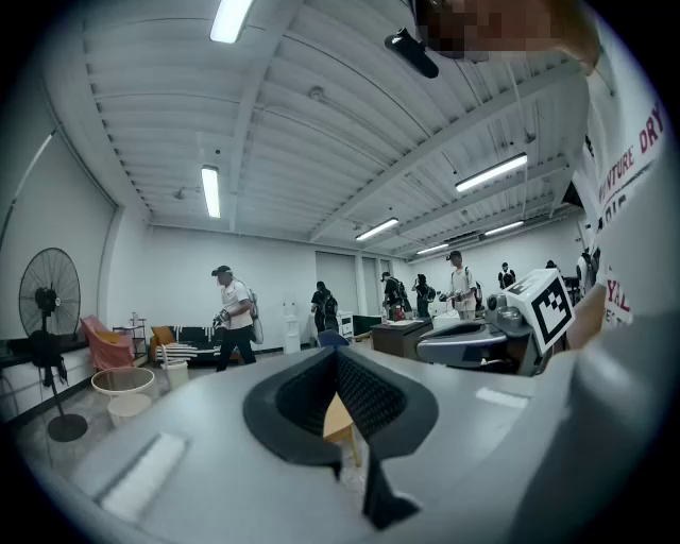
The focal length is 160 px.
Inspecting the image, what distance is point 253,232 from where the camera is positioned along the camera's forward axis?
11.348ft

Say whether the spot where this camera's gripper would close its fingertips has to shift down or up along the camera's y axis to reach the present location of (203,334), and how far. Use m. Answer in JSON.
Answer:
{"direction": "down", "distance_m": 1.231}

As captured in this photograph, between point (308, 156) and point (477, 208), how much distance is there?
4162 millimetres

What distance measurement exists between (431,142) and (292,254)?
3700 mm

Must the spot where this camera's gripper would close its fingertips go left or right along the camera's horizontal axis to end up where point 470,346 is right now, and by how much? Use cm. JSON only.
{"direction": "right", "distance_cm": 14.6}

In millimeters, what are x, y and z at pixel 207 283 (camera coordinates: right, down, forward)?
(-2744, 284, 2833)

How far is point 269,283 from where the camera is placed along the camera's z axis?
363.5 centimetres

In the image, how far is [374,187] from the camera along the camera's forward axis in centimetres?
233.3

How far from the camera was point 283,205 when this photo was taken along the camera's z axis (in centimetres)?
287.9

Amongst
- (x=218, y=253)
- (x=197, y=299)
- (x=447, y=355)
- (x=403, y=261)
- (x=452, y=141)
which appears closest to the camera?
(x=447, y=355)

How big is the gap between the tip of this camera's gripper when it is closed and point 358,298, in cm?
522.7

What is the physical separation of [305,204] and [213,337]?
3240 millimetres

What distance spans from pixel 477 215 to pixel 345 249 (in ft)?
13.518

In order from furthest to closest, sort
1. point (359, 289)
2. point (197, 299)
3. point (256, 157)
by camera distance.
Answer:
point (359, 289) → point (197, 299) → point (256, 157)

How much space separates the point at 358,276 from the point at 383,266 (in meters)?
1.174

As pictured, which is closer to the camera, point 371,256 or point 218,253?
point 218,253

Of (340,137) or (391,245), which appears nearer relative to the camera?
(340,137)

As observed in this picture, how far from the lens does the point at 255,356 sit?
9.776ft

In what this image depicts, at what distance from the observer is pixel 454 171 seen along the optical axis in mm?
2053

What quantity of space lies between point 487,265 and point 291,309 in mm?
6514

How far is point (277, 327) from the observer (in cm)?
352.6

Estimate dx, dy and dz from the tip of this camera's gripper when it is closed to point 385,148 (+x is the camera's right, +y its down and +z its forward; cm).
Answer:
(59.8, -162.0, 162.1)

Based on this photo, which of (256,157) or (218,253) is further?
(218,253)

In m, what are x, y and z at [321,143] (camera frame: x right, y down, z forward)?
(-0.200, -1.522, 1.642)

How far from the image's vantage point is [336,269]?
4.972m

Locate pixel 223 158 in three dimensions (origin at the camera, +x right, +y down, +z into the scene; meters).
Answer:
(-1.486, -1.445, 1.573)

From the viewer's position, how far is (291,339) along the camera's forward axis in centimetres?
314.6
